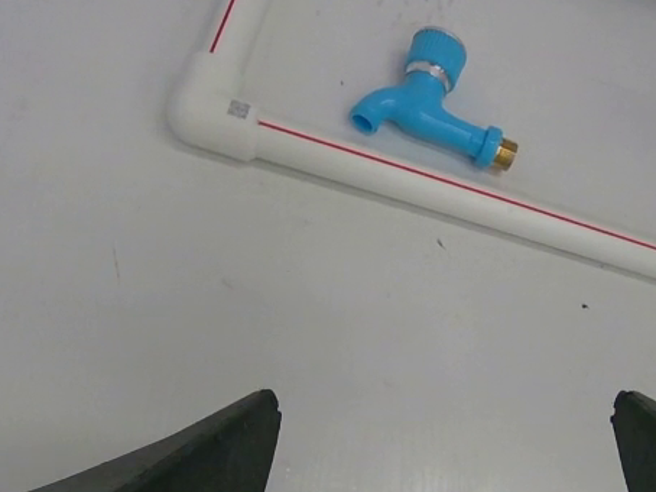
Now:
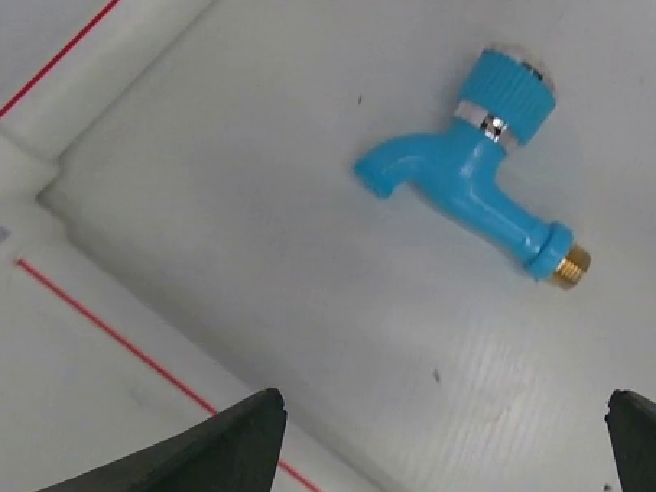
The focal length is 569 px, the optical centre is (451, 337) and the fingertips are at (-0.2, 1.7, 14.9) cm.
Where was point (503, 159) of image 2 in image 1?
[444, 95]
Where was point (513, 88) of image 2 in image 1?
[442, 47]
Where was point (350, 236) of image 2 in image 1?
[355, 161]
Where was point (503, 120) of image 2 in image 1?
[440, 66]
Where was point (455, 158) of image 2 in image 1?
[415, 97]
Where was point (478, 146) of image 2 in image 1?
[429, 85]
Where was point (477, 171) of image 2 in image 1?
[430, 102]
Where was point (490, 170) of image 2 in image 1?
[438, 100]
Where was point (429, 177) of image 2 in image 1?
[402, 110]
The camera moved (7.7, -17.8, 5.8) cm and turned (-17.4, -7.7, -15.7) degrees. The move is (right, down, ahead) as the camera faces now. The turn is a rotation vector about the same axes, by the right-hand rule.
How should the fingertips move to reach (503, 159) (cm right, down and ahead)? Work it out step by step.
Same point in image 1: (444, 95)
Lens distortion: small
Corrected for the turn = (444, 95) rotated by (17.4, 7.7, 15.7) degrees = (636, -131)
Disparity in y = -131 - 159 = -290 px
Pixels from centre = -131 - 337 = -468 px
Depth = (focal length × move down - pixels from centre × move ahead) / disparity = (569 × (-17.8) - (-468) × 5.8) / (-290) = (-10128.2 - (-2714.4)) / (-290) = -7413.8 / (-290) = 25.6 cm
Right of the camera = (x - centre x) × depth / focal length = (503 - 451) × 25.6 / 569 = 2.3 cm
Down from the camera = (y - centre y) × depth / focal length = (159 - 337) × 25.6 / 569 = -8.0 cm
Offset = (right, down, depth) - fingertips = (2.3, -8.0, 25.6) - (-0.2, 1.7, 14.9) = (2.5, -9.7, 10.7) cm
Between the fingers? no
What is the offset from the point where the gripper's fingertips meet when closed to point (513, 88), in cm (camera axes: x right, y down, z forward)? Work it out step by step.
Same point in image 1: (442, 47)
Lens distortion: small
Corrected for the turn = (442, 47) rotated by (17.4, 7.7, 15.7) degrees = (654, -204)
Disparity in y = -204 - 88 = -292 px
Pixels from centre = -204 - 337 = -541 px
Depth = (focal length × move down - pixels from centre × move ahead) / disparity = (569 × (-17.8) - (-541) × 5.8) / (-292) = (-10128.2 - (-3137.8)) / (-292) = -6990.4 / (-292) = 23.9 cm
Right of the camera = (x - centre x) × depth / focal length = (513 - 451) × 23.9 / 569 = 2.6 cm
Down from the camera = (y - centre y) × depth / focal length = (88 - 337) × 23.9 / 569 = -10.5 cm
Offset = (right, down, depth) - fingertips = (2.6, -10.5, 23.9) - (-0.2, 1.7, 14.9) = (2.8, -12.2, 9.0) cm
Between the fingers? no
